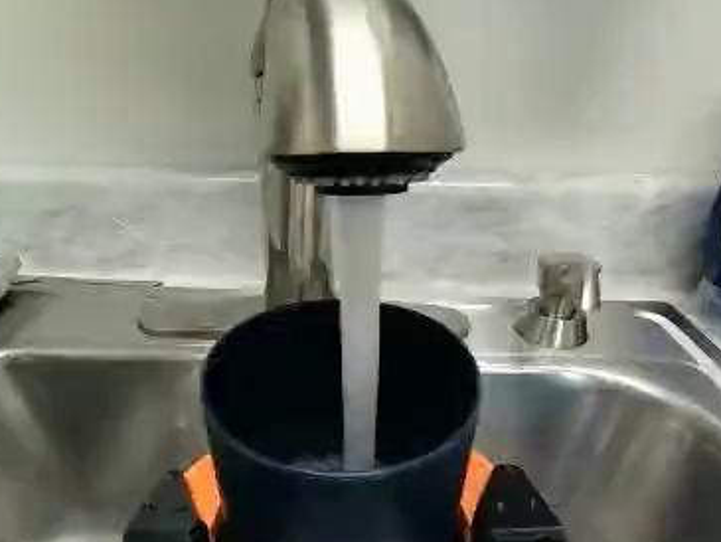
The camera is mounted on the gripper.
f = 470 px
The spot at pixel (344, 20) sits 5 inches from the camera.
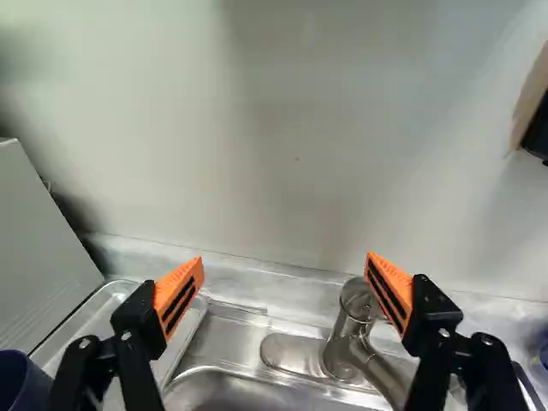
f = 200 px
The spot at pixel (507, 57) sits 7 inches from the camera.
